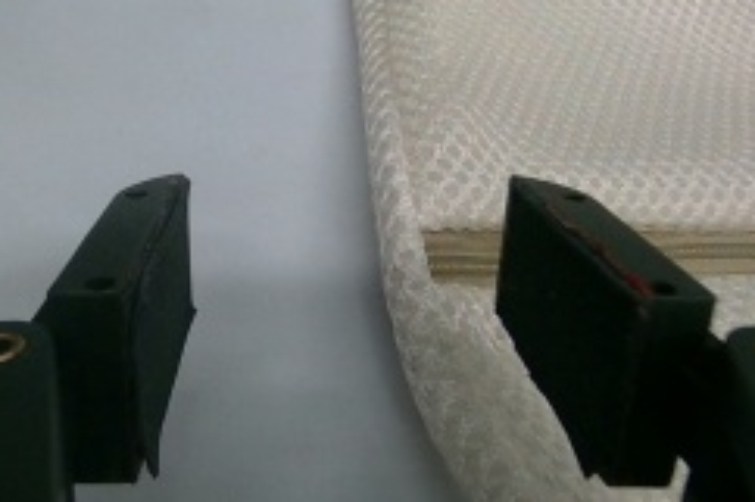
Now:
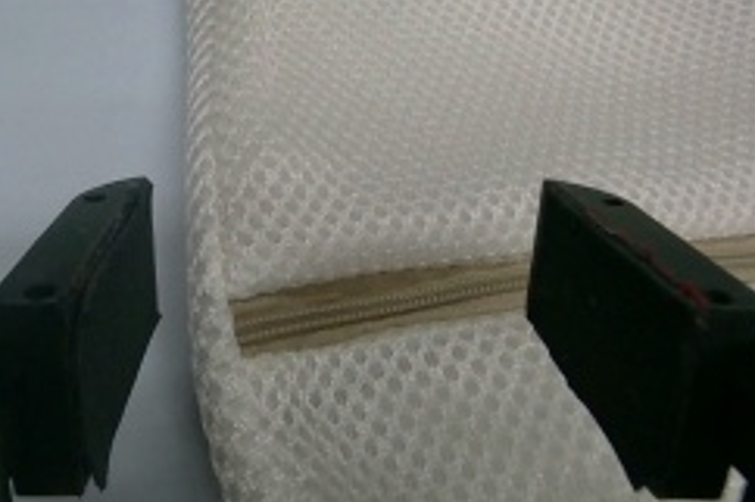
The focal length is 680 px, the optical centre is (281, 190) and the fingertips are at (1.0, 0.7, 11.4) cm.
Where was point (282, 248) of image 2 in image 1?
[469, 189]
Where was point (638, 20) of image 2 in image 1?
out of view
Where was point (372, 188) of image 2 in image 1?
[547, 149]
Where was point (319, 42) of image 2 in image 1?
[482, 29]
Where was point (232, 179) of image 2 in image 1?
[419, 125]
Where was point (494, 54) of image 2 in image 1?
[647, 53]
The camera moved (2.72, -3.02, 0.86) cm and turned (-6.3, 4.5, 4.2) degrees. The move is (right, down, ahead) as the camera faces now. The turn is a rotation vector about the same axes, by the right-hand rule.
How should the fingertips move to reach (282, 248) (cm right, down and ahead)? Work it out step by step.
Match in image 1: (469, 189)
Lens distortion: small
Without the rotation = (469, 189) rotated by (6.3, -4.5, -4.2) degrees = (410, 103)
Disparity in y = 103 − 248 = -145 px
Pixels from centre = 103 − 190 = -87 px
Depth = (focal length × move down − pixels from centre × move ahead) ÷ disparity = (680 × (-3.02) − (-87) × 0.86) ÷ (-145) = (-2053.6 − (-74.82)) ÷ (-145) = -1978.78 ÷ (-145) = 13.6 cm
Right of the camera = (x − centre x) × depth ÷ focal length = (282 − 281) × 13.6 ÷ 680 = 0.0 cm
Down from the camera = (y − centre y) × depth ÷ focal length = (248 − 190) × 13.6 ÷ 680 = 1.2 cm
From the fingertips = (right, down, depth) − fingertips = (0.0, 1.2, 13.6) − (1.0, 0.7, 11.4) = (-1.0, 0.5, 2.2) cm
Would closing now pinch that exact spot? no
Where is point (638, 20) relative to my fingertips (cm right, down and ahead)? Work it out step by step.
Match in image 1: out of view, so can't triangulate
Depth by eye ≈ 19.5 cm
Right of the camera = (x − centre x) × depth ÷ focal length = (638 − 281) × 19.5 ÷ 680 = 10.2 cm
Down from the camera = (y − centre y) × depth ÷ focal length = (20 − 190) × 19.5 ÷ 680 = -4.9 cm
From the fingertips = (right, down, depth) − fingertips = (10.2, -4.9, 19.5) − (1.0, 0.7, 11.4) = (9.2, -5.6, 8.1) cm
Would closing now pinch that exact spot? no
